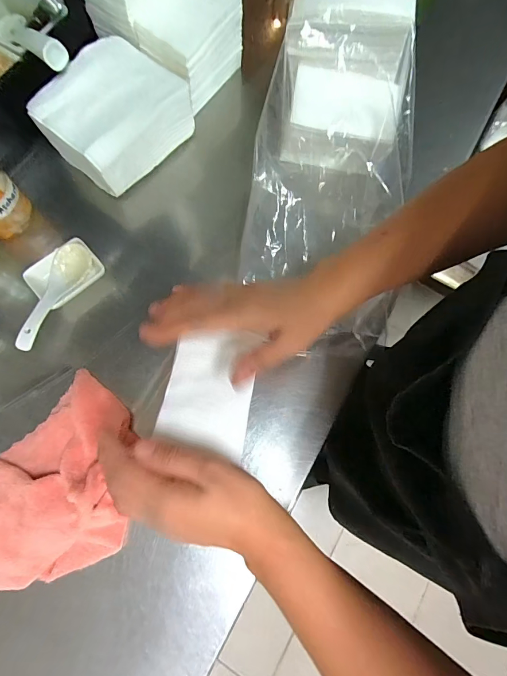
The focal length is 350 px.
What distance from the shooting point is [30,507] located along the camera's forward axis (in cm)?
33.0

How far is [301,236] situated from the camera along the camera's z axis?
42.2 centimetres

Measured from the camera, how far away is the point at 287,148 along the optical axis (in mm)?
460

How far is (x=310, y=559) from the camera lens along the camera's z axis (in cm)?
25.5

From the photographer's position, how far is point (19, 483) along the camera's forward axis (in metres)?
0.338

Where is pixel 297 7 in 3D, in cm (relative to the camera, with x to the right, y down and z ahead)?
(4.5, -33.8, 35.5)

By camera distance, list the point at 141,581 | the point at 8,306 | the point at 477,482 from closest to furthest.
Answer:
the point at 477,482 < the point at 141,581 < the point at 8,306

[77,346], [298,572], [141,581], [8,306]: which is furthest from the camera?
[8,306]

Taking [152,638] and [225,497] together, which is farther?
[152,638]

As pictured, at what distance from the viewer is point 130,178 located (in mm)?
450

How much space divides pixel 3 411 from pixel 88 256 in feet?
0.642

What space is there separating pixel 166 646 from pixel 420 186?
974mm

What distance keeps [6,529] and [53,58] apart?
0.499m

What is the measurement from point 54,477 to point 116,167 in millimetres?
357

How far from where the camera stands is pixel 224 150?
0.661 metres

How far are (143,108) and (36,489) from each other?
0.434 metres

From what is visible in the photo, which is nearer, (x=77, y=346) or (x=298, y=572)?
(x=298, y=572)

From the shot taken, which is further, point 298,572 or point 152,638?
point 152,638

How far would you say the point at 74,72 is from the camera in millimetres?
410

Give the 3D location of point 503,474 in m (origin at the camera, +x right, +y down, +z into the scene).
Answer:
(0.134, 0.074, 0.187)

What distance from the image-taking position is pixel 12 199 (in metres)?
0.405

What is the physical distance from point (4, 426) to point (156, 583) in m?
0.229

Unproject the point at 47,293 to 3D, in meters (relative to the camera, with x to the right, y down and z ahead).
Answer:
(-0.235, -0.051, 0.398)
